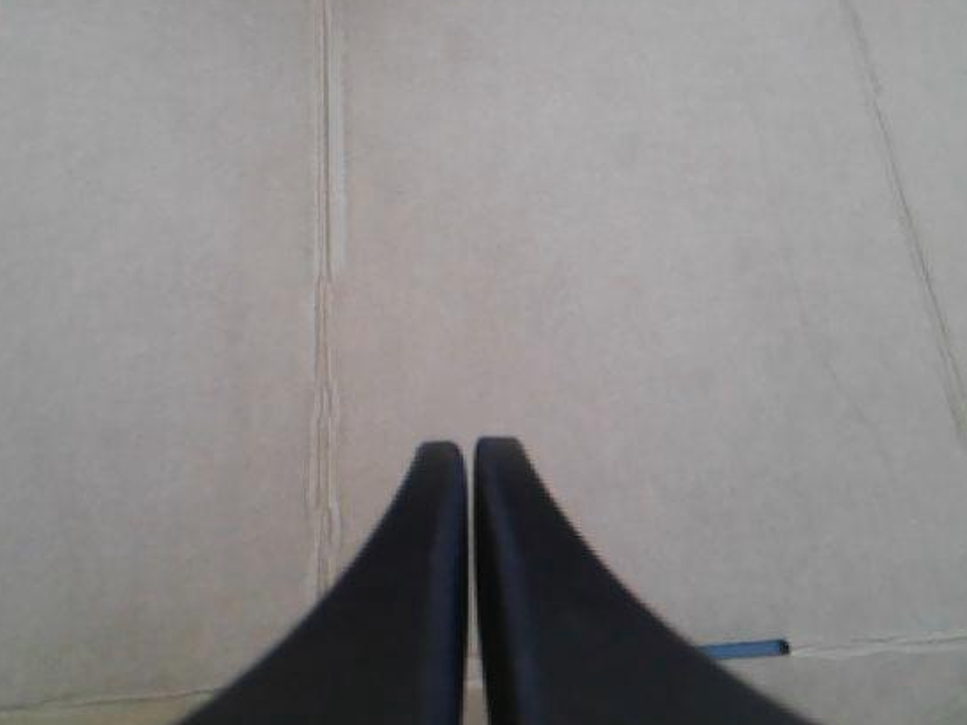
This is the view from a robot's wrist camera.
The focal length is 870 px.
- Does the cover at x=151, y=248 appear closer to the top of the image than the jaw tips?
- Yes.
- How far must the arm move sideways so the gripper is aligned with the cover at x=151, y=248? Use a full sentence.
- Measured sideways from the fingers, the position of the cover at x=151, y=248 is 97 mm left.
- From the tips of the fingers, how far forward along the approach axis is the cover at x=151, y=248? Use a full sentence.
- The remaining forward travel before the fingers are even with the cover at x=151, y=248 is 158 mm.
